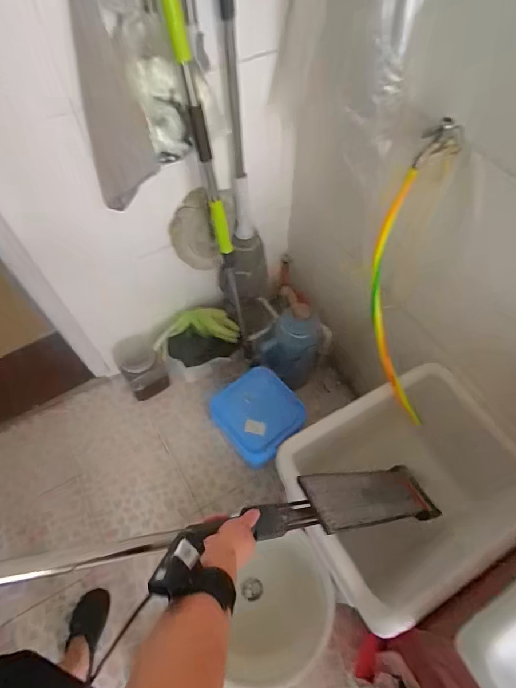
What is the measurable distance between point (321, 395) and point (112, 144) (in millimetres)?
995

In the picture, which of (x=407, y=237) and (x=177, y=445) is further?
(x=177, y=445)

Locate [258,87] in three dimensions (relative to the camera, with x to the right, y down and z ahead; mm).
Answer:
(-1, -592, 922)

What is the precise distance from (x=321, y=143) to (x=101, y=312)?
816mm

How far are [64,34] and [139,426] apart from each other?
107.2cm

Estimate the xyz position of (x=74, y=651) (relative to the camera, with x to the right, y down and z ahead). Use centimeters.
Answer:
(-49.6, 83.3, 95.5)

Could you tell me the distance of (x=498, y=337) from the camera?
85.3 centimetres

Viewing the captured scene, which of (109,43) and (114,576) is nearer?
(109,43)

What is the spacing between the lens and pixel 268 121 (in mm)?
921

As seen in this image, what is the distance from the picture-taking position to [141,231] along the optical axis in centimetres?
104.6

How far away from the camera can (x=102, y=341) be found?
1.300m

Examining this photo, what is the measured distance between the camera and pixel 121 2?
66.0 cm

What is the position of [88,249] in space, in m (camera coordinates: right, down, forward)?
(-0.471, -0.260, 1.052)

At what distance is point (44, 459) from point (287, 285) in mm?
1094

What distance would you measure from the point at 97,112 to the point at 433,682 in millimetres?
1385

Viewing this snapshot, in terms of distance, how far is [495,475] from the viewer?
38.06 inches

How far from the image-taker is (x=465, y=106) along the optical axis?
934mm

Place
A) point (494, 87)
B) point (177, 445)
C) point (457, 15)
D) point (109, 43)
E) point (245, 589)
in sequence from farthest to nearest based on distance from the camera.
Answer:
1. point (177, 445)
2. point (245, 589)
3. point (494, 87)
4. point (457, 15)
5. point (109, 43)

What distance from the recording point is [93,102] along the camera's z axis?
0.756 metres

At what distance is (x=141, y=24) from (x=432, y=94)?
2.125 ft

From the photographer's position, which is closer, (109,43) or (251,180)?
(109,43)

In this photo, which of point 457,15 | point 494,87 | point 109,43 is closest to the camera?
point 109,43

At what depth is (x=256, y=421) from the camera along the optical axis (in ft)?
3.764
